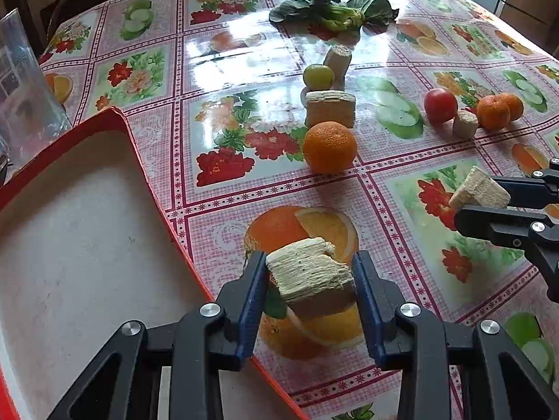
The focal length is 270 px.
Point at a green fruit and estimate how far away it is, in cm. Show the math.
Location: (319, 76)
Edge pixels: (302, 77), (334, 77)
Size in pixels = 334 − 302 = 32 px
Actual size ≈ 2.7 cm
Distance from the camera = focal length × actual size ÷ size in pixels = 270 × 2.7 ÷ 32 = 22.8 cm
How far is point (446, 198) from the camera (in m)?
0.178
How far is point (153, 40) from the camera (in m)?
0.261
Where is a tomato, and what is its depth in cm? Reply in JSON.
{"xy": [440, 106], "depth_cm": 20.7}
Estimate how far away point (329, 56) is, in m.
0.229
